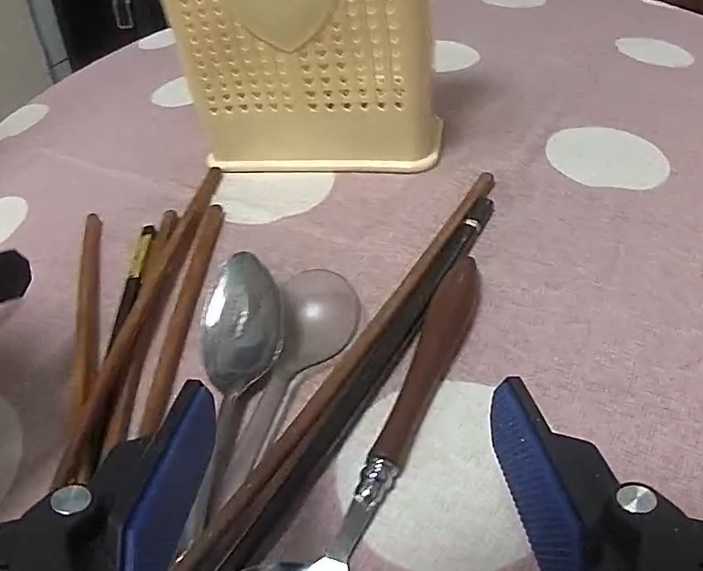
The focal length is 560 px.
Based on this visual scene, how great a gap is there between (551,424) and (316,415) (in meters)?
0.076

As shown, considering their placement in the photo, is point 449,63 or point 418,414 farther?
point 449,63

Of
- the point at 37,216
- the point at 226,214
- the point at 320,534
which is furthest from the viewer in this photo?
the point at 37,216

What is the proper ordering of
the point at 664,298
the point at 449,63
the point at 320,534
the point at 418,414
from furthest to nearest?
the point at 449,63 > the point at 664,298 > the point at 418,414 > the point at 320,534

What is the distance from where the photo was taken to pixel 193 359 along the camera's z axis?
0.696 ft

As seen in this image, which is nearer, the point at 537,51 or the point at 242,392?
the point at 242,392

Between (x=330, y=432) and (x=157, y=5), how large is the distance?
2.986ft

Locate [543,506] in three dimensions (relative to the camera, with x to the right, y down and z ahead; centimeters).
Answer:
(3.2, 3.8, 8.6)

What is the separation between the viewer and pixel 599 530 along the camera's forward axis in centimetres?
7.3

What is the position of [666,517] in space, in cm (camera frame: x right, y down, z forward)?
(4.7, 3.6, 7.0)

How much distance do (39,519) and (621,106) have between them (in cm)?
37.0

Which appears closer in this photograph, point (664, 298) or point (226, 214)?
point (664, 298)

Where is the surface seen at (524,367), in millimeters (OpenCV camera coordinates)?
(61, 29, 190)

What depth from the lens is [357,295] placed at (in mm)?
228

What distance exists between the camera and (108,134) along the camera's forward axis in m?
0.382

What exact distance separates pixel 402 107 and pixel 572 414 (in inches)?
6.71

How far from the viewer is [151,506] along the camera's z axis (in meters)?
0.080

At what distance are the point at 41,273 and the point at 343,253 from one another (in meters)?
0.161

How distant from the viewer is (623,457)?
0.157 metres

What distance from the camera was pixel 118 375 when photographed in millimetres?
202

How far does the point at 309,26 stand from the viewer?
0.245 meters

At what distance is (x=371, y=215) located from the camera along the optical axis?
26.6cm

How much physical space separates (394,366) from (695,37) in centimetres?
46.2
